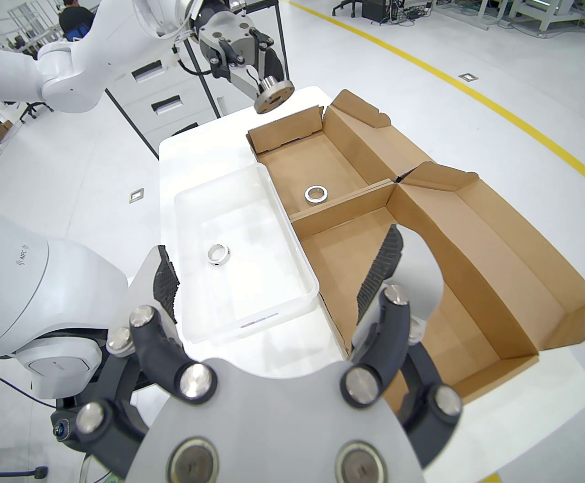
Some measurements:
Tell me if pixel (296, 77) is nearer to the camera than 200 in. Yes.
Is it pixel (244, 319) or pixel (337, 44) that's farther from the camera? Pixel (337, 44).
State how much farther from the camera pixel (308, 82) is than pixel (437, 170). 70.4 in.
